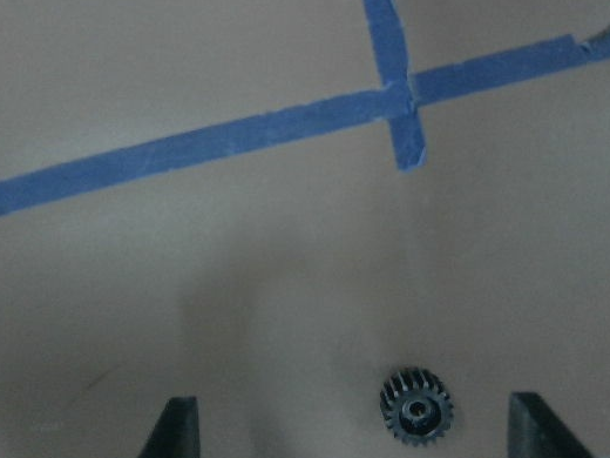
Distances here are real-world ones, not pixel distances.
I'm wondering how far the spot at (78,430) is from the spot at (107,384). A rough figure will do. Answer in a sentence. The Euclidean distance from the spot at (107,384) to the spot at (78,430) measures 2 centimetres.
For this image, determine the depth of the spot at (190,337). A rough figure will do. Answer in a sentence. In this image, the depth of the spot at (190,337) is roughly 17 centimetres.
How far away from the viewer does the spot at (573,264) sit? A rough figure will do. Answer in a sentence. The camera sees the spot at (573,264) at a depth of 17 centimetres.
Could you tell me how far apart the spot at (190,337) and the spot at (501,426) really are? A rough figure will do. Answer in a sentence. The estimated distance from the spot at (501,426) to the spot at (190,337) is 11 centimetres.
